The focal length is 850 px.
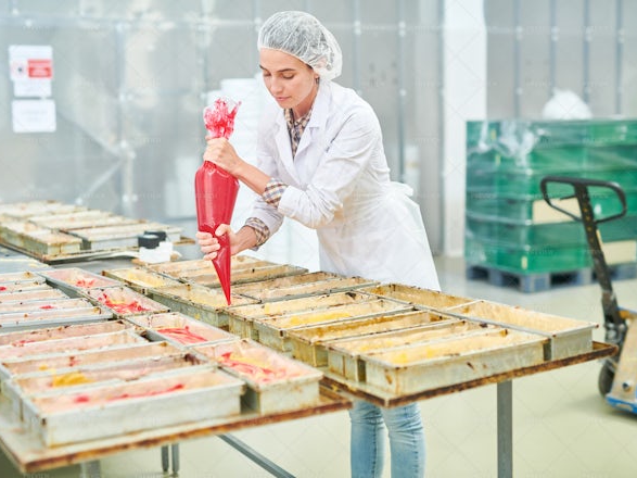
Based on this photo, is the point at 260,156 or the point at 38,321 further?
the point at 260,156

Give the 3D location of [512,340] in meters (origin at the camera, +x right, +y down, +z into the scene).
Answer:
(0.44, 0.23, 1.92)

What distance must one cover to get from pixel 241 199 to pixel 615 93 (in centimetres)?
527

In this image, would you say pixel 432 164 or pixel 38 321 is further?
pixel 432 164

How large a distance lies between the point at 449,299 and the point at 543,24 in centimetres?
682

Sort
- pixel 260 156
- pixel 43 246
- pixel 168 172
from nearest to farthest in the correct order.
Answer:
pixel 260 156 < pixel 43 246 < pixel 168 172

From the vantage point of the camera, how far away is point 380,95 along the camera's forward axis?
7.78 m

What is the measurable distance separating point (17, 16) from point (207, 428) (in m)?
5.51

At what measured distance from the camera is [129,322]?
2070 millimetres

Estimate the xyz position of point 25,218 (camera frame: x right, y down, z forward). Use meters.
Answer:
(-1.40, -0.10, 4.05)

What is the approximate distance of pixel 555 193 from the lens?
6.37m

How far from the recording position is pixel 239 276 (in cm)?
270

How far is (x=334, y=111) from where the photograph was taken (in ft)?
8.31

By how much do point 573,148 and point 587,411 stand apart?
10.2 ft

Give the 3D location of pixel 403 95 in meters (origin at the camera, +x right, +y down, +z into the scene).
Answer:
(0.79, -1.34, 7.88)

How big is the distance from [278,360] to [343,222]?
1.04 m

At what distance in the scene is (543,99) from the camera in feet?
28.1

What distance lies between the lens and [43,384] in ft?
5.42

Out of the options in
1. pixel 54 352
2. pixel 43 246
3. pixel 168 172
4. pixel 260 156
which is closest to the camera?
pixel 54 352

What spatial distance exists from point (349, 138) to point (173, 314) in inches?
29.5

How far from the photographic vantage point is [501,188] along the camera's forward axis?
21.7 feet

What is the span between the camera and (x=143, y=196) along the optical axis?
6889 mm
